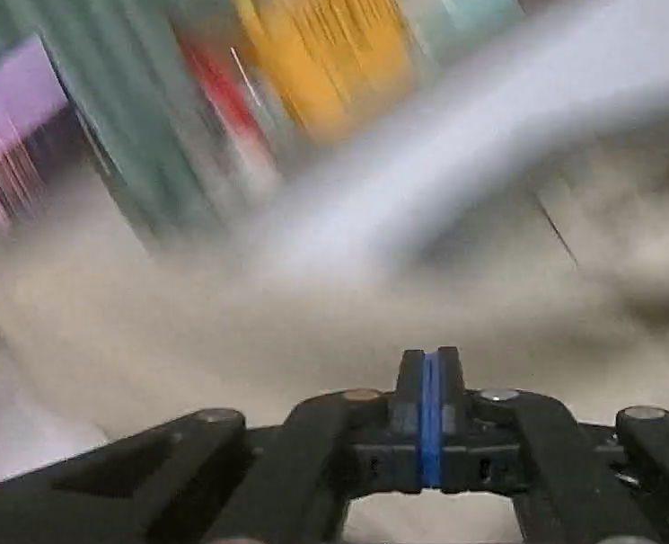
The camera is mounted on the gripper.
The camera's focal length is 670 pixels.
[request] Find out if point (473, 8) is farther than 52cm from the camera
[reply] yep
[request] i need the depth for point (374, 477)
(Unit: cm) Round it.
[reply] 10cm.
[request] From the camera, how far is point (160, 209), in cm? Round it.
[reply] The depth is 138cm.
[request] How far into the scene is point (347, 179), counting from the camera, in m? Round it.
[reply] The depth is 0.80m.
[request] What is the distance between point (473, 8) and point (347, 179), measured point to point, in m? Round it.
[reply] ~0.57m
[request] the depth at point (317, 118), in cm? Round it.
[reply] It's roughly 125cm from the lens.
